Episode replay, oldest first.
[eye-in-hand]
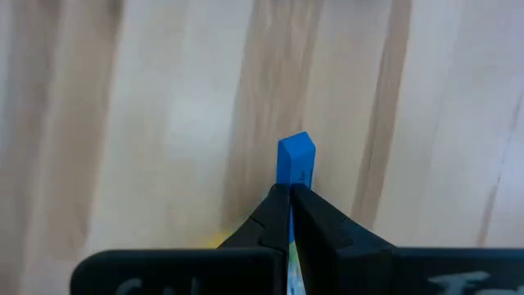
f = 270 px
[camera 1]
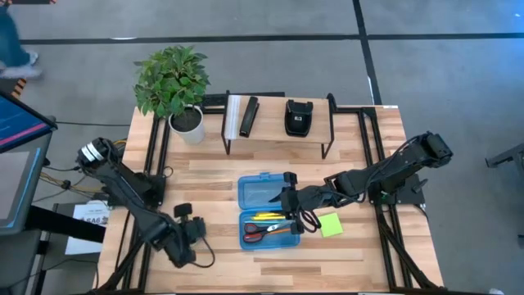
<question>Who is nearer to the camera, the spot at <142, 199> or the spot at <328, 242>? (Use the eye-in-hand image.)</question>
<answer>the spot at <328, 242></answer>
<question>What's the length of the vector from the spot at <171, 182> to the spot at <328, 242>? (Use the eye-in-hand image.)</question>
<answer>151 mm</answer>
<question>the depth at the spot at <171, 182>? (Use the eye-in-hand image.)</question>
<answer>189 mm</answer>
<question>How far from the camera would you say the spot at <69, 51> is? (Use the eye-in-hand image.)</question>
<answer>191 mm</answer>
